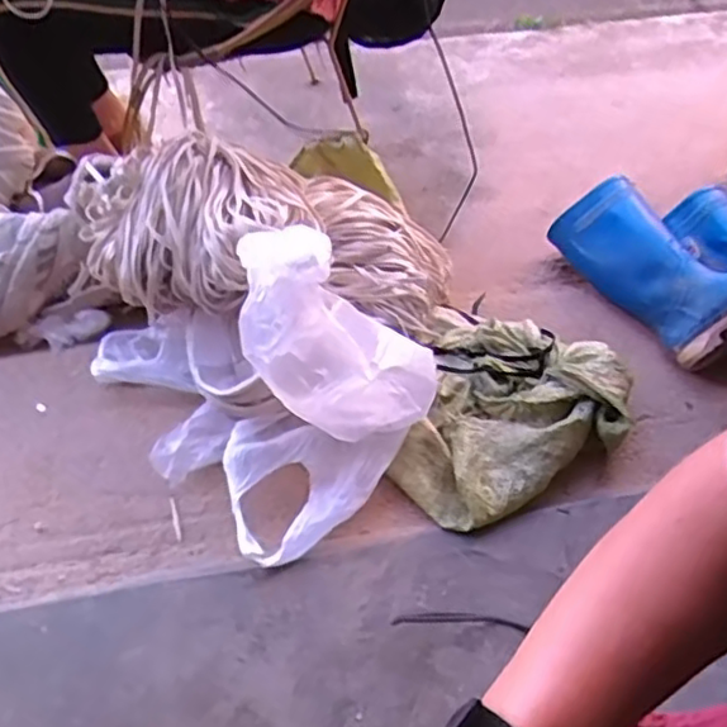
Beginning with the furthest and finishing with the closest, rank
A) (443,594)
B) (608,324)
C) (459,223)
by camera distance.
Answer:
1. (459,223)
2. (608,324)
3. (443,594)

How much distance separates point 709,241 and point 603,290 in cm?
16.2

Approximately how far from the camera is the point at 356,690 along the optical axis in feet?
2.69

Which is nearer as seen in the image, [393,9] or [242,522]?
[242,522]

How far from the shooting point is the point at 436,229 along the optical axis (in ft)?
4.17

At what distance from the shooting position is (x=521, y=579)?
34.82 inches

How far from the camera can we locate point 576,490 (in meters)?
0.94

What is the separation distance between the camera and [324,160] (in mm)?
1243

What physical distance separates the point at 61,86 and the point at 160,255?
35.3cm

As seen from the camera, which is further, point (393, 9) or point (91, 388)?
point (393, 9)

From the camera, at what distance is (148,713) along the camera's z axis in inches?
31.88

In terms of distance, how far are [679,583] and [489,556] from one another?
583 millimetres

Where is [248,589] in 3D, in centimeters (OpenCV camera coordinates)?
(-13.5, 26.6, 87.9)

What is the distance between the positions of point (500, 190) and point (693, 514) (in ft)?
3.38

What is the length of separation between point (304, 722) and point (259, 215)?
1.920 ft

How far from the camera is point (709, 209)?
3.560 ft

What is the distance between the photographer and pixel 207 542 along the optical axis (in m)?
0.93

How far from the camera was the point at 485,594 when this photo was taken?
87.9 centimetres

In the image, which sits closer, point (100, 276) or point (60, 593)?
point (60, 593)

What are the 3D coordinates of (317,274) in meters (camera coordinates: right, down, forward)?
(-0.052, -0.099, 0.831)

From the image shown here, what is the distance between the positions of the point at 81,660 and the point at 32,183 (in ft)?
2.69

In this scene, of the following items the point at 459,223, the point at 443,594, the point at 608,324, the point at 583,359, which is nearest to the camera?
the point at 443,594

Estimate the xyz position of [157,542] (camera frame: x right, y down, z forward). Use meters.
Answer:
(-0.255, 0.222, 0.926)
